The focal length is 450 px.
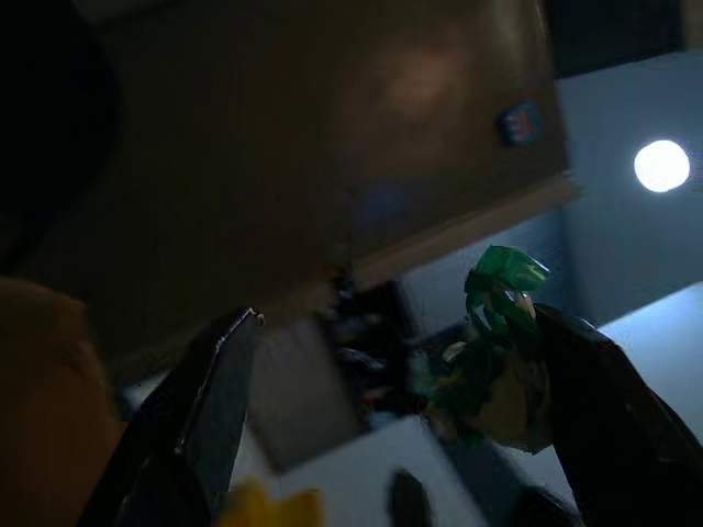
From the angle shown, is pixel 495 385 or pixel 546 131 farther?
pixel 546 131

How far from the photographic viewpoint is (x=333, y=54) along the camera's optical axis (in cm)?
78.8

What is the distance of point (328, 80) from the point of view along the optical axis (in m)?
0.791

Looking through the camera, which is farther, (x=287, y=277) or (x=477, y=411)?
(x=287, y=277)

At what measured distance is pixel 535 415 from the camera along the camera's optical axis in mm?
98

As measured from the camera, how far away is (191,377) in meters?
0.076

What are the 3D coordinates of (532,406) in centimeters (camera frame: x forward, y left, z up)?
(9.7, -3.9, -3.2)

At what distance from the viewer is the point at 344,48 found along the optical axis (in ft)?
2.594

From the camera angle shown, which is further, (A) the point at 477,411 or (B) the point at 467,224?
(B) the point at 467,224

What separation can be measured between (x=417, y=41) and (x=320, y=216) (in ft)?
1.201

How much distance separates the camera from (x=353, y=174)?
81.4 centimetres

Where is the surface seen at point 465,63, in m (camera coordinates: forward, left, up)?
(0.829, -0.204, 0.371)

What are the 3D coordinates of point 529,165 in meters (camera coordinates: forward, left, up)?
(0.903, -0.353, 0.197)

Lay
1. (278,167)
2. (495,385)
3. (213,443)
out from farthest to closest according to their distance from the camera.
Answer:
(278,167)
(495,385)
(213,443)

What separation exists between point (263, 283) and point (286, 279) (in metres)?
0.041

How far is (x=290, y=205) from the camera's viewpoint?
2.580 ft

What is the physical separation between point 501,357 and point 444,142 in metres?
0.803

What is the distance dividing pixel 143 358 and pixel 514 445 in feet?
2.471

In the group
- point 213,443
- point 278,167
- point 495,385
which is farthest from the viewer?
point 278,167

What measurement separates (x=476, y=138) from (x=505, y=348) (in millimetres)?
833

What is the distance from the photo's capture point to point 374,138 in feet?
2.678

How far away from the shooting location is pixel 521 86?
0.861 meters

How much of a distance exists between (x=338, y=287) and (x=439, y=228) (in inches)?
9.35
